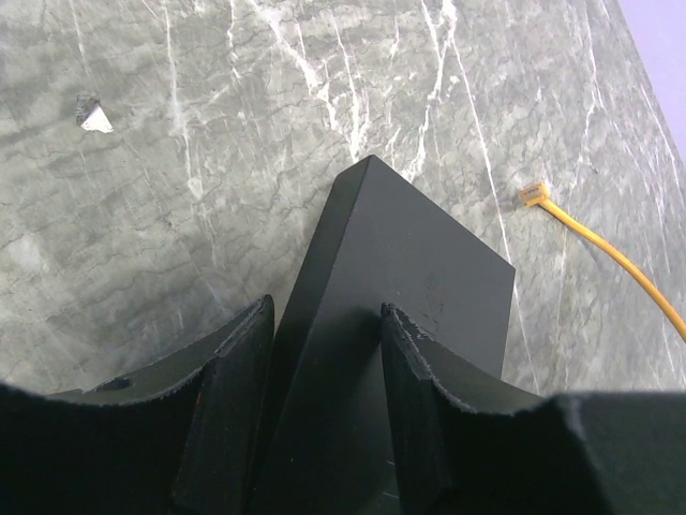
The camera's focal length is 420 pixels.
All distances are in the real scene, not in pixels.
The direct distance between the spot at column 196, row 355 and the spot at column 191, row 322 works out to 2 inches.
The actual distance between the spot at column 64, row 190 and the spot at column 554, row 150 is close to 12 inches.
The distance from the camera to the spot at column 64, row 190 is 5 inches.
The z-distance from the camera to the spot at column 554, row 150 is 12 inches.
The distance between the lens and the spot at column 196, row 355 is 4 inches.
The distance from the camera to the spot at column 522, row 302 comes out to 10 inches.
